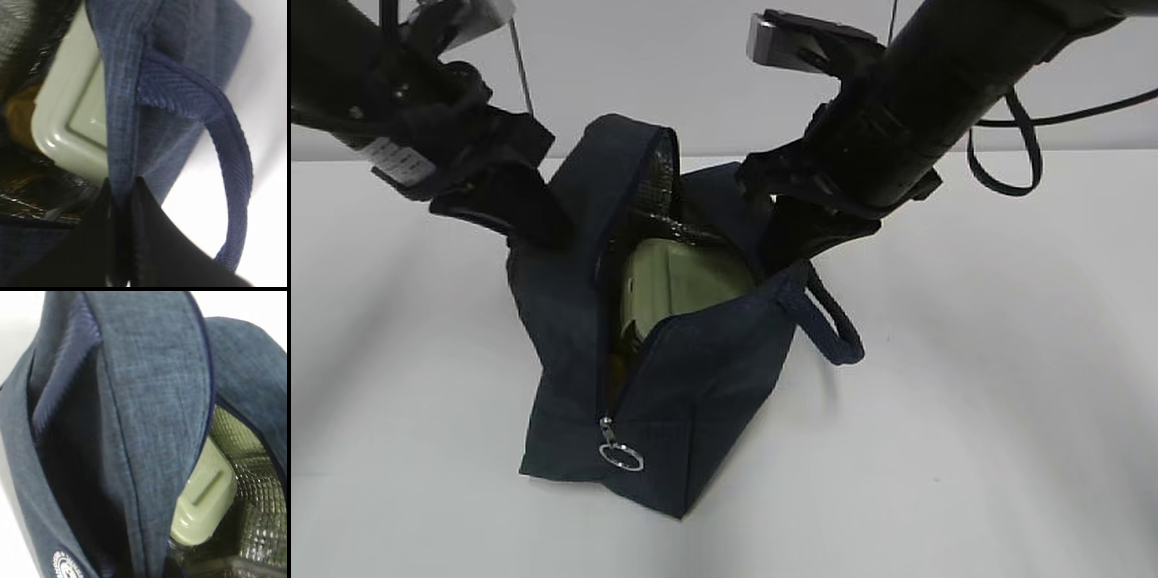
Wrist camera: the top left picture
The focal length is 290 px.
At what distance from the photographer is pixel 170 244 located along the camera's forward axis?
74 mm

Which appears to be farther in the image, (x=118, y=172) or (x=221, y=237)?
(x=221, y=237)

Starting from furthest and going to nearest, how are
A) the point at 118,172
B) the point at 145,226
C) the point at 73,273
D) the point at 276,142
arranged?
1. the point at 276,142
2. the point at 118,172
3. the point at 145,226
4. the point at 73,273

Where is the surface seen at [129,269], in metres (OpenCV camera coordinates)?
(-0.005, 0.044, 0.104)

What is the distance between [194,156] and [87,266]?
217mm

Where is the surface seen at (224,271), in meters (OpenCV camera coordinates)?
(0.017, 0.027, 0.064)

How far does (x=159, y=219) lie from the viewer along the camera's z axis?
0.086 metres

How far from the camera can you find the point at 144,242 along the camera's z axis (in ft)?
0.245

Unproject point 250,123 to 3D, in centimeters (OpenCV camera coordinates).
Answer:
(9.0, -1.7, 25.5)

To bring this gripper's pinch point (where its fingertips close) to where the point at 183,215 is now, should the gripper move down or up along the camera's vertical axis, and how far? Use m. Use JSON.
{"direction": "down", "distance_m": 0.046}

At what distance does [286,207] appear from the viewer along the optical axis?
0.821ft

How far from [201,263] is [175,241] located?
1.0 cm

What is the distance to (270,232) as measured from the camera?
10.04 inches

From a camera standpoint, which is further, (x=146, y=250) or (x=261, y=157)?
(x=261, y=157)

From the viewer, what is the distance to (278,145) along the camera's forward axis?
0.249m

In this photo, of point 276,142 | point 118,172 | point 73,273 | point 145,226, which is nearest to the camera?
point 73,273

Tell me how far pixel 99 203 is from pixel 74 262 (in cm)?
3.0

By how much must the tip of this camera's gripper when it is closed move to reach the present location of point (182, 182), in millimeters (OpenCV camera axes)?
(44, 15, 155)

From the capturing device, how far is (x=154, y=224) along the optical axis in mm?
84

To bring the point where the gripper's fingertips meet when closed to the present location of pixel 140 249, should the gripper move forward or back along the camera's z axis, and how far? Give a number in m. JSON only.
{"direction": "back", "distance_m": 0.049}

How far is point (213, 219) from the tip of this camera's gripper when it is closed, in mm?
170

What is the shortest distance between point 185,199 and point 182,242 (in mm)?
206

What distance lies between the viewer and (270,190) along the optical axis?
254 mm

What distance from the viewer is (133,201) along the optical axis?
0.097 m

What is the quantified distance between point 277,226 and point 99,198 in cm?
20.6

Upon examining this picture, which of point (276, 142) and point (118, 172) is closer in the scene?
point (118, 172)

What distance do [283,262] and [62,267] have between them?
0.242 meters
